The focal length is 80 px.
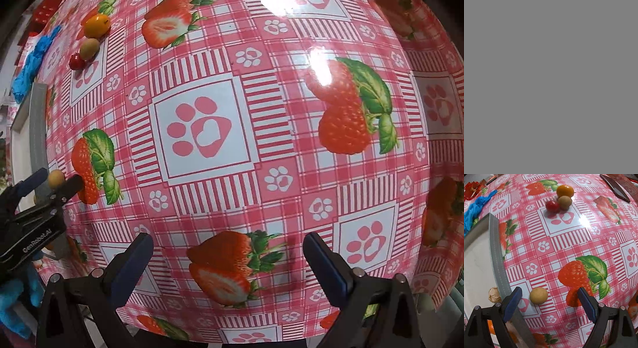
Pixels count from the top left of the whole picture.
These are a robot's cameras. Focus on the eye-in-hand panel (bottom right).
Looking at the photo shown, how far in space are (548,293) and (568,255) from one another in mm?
64

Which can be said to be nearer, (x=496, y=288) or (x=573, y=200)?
(x=496, y=288)

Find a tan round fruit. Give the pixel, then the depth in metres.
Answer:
(538,295), 0.105 metres

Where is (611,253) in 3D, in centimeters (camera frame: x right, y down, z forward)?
(11.1, -1.5, 12.1)

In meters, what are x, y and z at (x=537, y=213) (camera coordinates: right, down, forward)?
(-0.026, -0.092, 0.140)

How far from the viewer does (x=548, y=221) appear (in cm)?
13.6

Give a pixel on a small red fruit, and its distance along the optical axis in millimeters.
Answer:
(552, 206), 120 millimeters

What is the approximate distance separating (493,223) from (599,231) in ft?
0.658

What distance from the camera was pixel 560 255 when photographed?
0.128m

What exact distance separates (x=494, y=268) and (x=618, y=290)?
0.716 ft

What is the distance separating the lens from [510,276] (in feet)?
0.432

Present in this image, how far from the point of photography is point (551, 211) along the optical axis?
133 millimetres

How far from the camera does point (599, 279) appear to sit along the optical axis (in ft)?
0.390

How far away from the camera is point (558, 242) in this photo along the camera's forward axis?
5.15 inches

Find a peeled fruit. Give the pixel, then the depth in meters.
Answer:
[494,295], 0.103 meters

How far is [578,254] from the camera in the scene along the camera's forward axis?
126 millimetres

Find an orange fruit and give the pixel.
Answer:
[564,190]

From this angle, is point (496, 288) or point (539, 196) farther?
point (539, 196)

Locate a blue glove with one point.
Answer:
(470, 214)

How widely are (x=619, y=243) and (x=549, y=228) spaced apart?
5.52 inches

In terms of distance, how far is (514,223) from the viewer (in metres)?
0.141

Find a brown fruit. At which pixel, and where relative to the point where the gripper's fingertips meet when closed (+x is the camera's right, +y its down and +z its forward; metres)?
(564, 202), offset (0.027, -0.145, -0.011)
